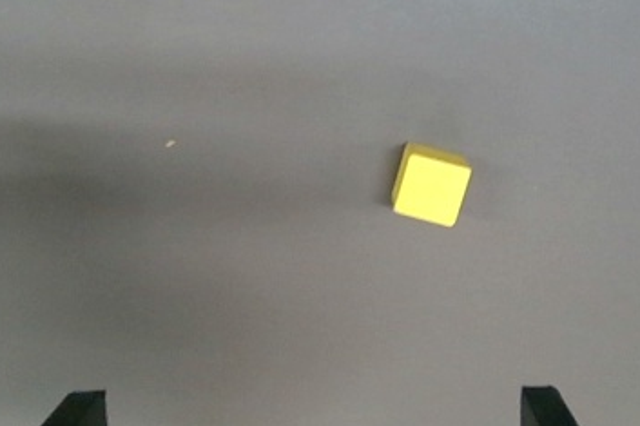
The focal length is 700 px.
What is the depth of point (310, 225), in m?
0.608
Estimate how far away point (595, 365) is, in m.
0.629
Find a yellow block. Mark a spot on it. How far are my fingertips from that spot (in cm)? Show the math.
Where the fingertips would meet: at (315, 401), depth ≈ 16.4 cm
Yellow block: at (430, 185), depth ≈ 54.9 cm
Ahead = object depth - fingertip depth = 54.9 - 16.4 = 38.5 cm
Right of the fingertips ≈ 6.4 cm
Down from the fingertips ≈ -2.9 cm
Total distance = √(ahead² + right² + down²) = √(38.5² + 6.4² + (-2.9)²) = 39.1 cm
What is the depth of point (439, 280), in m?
0.616
